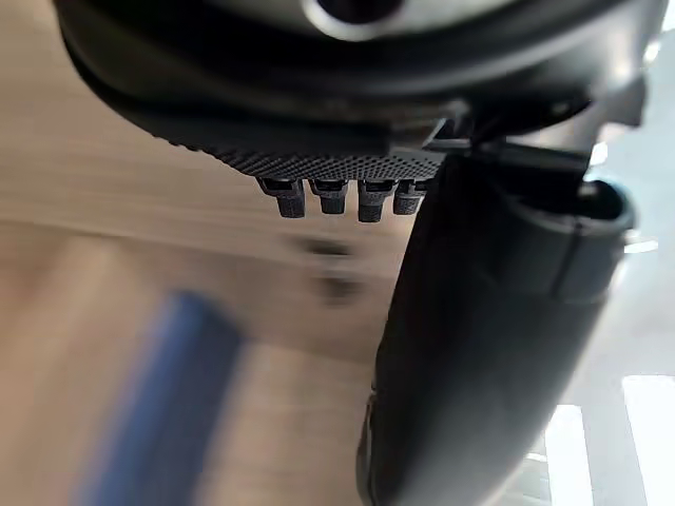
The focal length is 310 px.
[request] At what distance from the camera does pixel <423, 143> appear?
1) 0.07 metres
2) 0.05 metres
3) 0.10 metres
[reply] 2) 0.05 metres
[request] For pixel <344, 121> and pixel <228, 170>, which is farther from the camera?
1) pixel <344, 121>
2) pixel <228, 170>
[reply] 2) pixel <228, 170>
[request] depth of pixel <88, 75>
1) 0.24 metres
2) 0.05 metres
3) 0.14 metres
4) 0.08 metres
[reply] 2) 0.05 metres
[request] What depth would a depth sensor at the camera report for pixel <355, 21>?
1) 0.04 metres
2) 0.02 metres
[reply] 1) 0.04 metres
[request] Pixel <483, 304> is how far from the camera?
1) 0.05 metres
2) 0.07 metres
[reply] 1) 0.05 metres
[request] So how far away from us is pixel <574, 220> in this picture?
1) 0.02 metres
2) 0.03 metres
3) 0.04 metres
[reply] 3) 0.04 metres
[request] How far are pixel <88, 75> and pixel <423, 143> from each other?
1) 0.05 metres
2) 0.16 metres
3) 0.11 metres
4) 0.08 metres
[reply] 1) 0.05 metres
